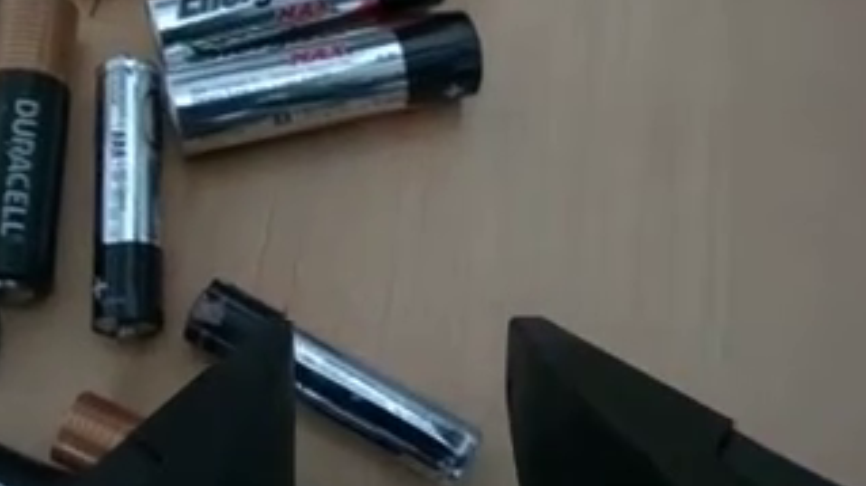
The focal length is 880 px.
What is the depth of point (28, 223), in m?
0.122
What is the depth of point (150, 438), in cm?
7.3
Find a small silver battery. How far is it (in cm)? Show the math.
Pixel: (267, 93)
Edges: (173, 112), (478, 49)
Size in the image = √((478 - 173)² + (112 - 49)²) = 311 px
True size ≈ 4.7 cm
Depth = focal length · true size / size in the image = 880 · 4.7 / 311 = 13.3 cm
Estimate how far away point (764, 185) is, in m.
0.142
